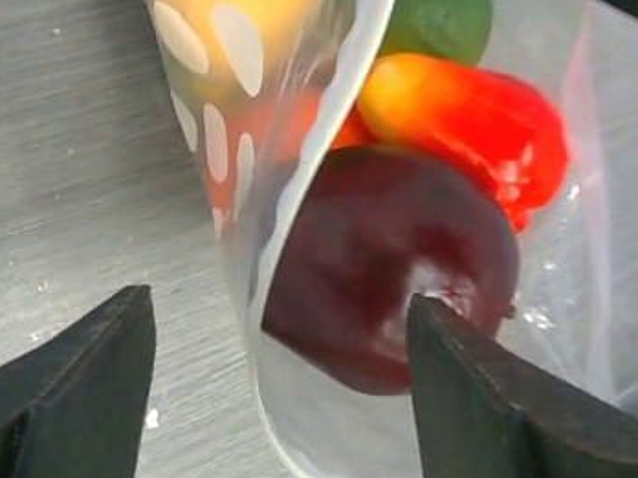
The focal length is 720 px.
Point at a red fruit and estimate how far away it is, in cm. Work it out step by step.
Pixel: (391, 228)
Endpoints: (347, 384), (448, 167)
Span in pixels = √((448 - 347)² + (384 - 167)²) = 239 px
Real span ≈ 7.0 cm
Distance = focal length × real span / span in pixels = 720 × 7.0 / 239 = 21.1 cm
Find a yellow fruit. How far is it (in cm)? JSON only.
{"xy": [233, 10], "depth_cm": 19.5}
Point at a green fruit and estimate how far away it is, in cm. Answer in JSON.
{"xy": [440, 19], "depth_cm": 26.9}
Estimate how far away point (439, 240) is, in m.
0.200
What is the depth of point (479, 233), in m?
0.206
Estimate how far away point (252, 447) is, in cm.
37.8
